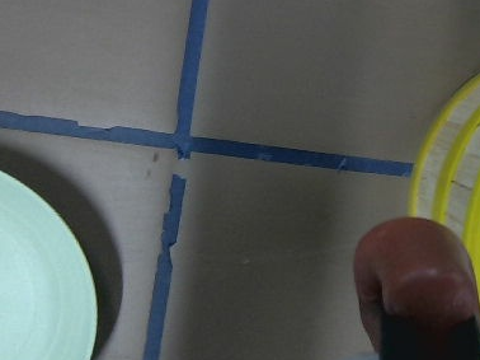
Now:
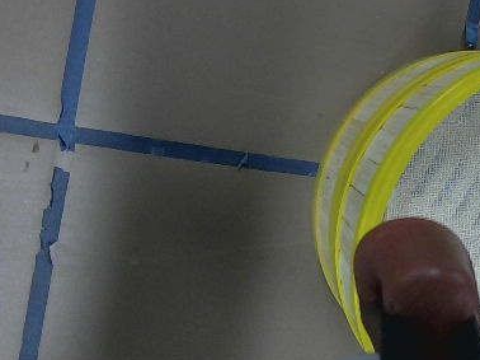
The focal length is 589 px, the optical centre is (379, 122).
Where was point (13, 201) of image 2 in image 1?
[137, 206]
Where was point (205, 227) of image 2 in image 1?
[308, 226]
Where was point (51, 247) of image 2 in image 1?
[171, 248]
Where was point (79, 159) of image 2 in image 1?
[194, 166]
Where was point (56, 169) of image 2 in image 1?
[174, 176]
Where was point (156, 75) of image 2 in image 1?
[260, 85]
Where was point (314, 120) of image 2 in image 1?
[406, 121]
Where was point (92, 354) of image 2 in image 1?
[209, 348]
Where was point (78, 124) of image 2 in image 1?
[192, 133]
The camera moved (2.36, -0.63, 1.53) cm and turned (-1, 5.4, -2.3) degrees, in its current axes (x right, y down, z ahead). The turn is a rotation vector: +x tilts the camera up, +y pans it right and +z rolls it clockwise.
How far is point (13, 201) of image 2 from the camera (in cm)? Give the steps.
In image 1: (137, 206)
Lens distortion: small
Corrected for the turn = (137, 206) rotated by (1, -5.4, 2.3) degrees = (67, 188)
Parallax in x = 67 - 13 = 54 px
Pixels from centre = 67 - 379 = -312 px
Depth = (focal length · move right - pixels from centre · move ahead) / parallax = (589 · 2.36 - (-312) · 1.53) / 54 = (1390.04 - (-477.36)) / 54 = 1867.4 / 54 = 34.6 cm
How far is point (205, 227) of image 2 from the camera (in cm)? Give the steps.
In image 1: (308, 226)
Lens distortion: small
Corrected for the turn = (308, 226) rotated by (1, -5.4, 2.3) degrees = (247, 213)
Parallax in x = 247 - 205 = 42 px
Pixels from centre = 247 - 379 = -132 px
Depth = (focal length · move right - pixels from centre · move ahead) / parallax = (589 · 2.36 - (-132) · 1.53) / 42 = (1390.04 - (-201.96)) / 42 = 1592 / 42 = 37.9 cm
